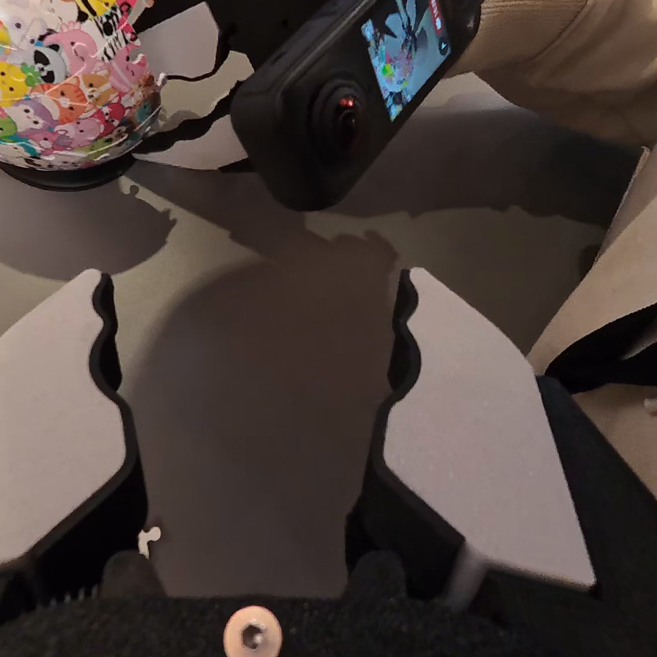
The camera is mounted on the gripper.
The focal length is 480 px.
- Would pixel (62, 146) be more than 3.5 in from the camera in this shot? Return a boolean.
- true
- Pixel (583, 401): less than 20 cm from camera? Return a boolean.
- false
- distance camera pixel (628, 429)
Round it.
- about 25 cm
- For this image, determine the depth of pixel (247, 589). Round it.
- about 23 cm
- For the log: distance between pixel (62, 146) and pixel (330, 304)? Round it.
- about 16 cm
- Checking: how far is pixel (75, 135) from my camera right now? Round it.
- about 18 cm
